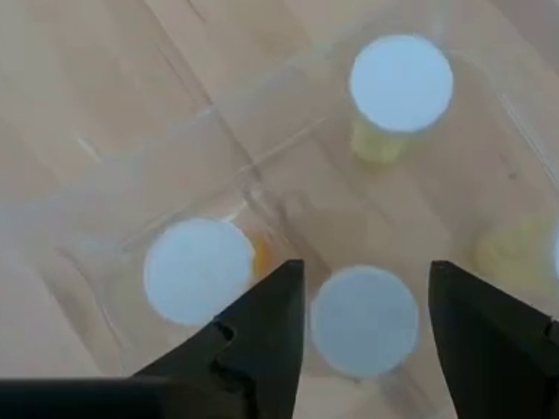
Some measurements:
left/right + up/down from the gripper axis to the medicine bottles seen at <403, 84>
A rough figure will do. Reply in plain English.
That's 1 centimeter to the right and 4 centimeters up.

Would the hand remain short of the medicine bottles seen at <403, 84> following a 0.96 centimeters forward move along its axis?
yes

